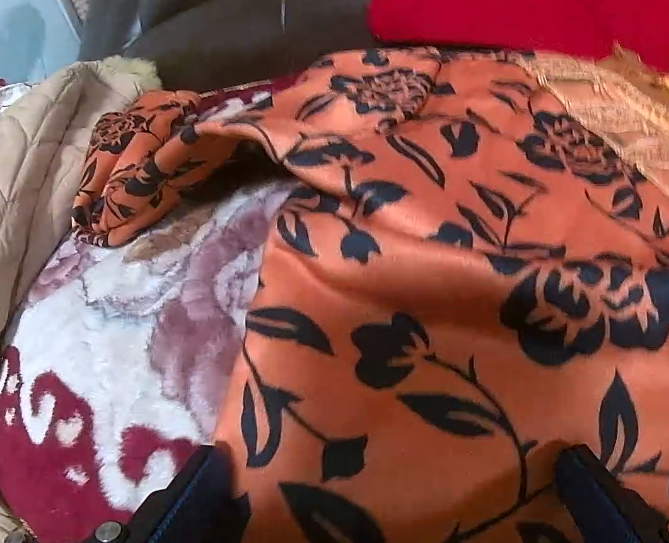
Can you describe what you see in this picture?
An orange cloth with a black floral pattern lies rumpled over a plush blanket with white, mauve and dark red areas, with other fabrics around it and the dark tips of my gripper at the bottom edge.
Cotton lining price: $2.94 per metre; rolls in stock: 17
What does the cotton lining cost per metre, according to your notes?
$2.94 per metre
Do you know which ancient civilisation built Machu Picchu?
The Inca
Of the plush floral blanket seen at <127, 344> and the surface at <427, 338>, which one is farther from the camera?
The plush floral blanket seen at <127, 344>, by depth.
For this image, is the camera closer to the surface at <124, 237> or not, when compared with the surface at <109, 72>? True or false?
true
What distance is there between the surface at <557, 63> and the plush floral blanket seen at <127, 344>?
About 32.4 centimetres, straight-line.
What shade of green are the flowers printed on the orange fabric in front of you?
They're black, not green.
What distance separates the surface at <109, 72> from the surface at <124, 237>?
Looks like 30.8 centimetres.
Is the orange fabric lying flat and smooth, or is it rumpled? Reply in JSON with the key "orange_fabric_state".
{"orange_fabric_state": "rumpled"}
